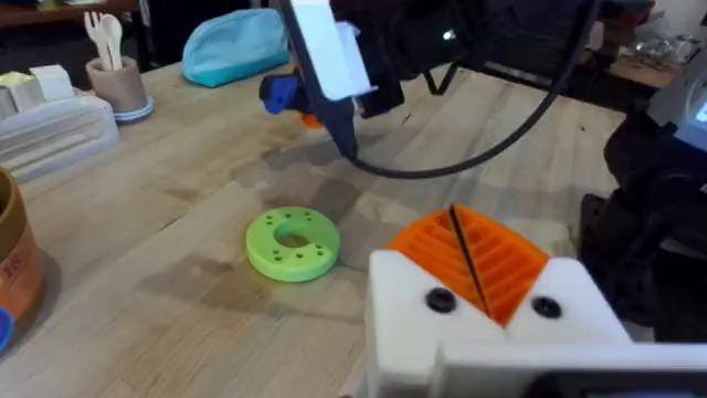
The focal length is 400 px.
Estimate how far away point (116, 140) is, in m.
0.503
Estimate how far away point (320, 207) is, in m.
0.453
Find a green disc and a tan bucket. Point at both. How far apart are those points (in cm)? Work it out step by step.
Green disc: at (293, 243), depth ≈ 39.8 cm
Tan bucket: at (17, 265), depth ≈ 26.3 cm
Offset in the image plane ≈ 16.2 cm
Depth offset = 39.8 - 26.3 = 13.5 cm
Straight-line distance = sqrt(offset in the image plane^2 + depth offset^2) = sqrt(16.2^2 + 13.5^2) = 21.1 cm
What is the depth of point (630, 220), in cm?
39.6
